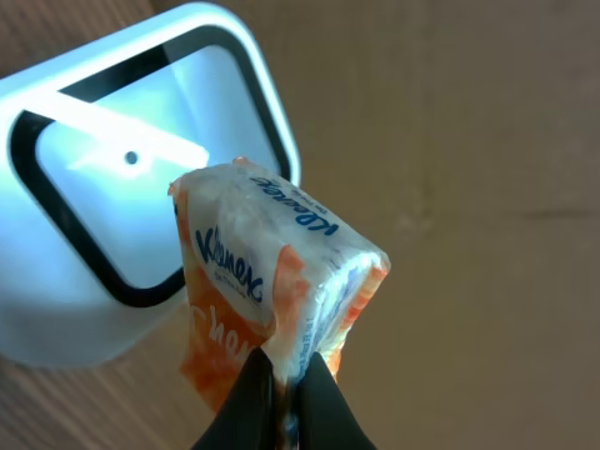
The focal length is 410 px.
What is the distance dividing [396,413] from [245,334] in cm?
34.4

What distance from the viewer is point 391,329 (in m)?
0.32

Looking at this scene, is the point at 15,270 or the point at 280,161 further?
the point at 280,161

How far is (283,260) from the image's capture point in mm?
84

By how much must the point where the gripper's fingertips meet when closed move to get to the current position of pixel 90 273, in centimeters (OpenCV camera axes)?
(-6.2, -2.0, 2.8)

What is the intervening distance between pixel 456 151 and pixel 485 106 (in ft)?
0.09

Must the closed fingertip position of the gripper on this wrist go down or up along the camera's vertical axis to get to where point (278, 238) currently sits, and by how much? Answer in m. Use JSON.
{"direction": "up", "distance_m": 0.032}

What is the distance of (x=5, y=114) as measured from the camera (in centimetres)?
10.2

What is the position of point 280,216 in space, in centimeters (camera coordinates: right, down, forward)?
(-0.4, -0.2, 9.2)

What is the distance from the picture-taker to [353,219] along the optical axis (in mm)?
275

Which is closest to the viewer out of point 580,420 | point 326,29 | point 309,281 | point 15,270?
point 309,281

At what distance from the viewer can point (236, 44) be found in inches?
5.68

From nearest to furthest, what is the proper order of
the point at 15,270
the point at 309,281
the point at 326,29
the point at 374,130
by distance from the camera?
the point at 309,281 → the point at 15,270 → the point at 326,29 → the point at 374,130

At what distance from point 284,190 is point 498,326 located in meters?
0.23

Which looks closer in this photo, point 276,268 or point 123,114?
point 276,268

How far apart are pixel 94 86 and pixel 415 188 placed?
0.591ft

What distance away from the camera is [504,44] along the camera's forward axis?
0.593ft

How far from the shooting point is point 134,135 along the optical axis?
0.12 m

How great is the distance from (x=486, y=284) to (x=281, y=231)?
213 mm

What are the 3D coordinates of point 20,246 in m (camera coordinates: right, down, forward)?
(-0.079, 0.006, 0.113)

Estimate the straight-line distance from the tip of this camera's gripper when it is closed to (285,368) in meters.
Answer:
0.02

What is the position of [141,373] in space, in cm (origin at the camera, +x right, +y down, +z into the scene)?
(-8.2, 7.7, 20.8)

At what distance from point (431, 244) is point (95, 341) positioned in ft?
0.66

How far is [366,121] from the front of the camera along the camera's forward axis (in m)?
0.23

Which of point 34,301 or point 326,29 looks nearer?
point 34,301

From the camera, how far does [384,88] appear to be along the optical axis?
215mm

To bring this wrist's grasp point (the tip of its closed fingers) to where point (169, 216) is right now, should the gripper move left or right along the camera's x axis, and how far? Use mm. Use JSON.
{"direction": "left", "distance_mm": 42}
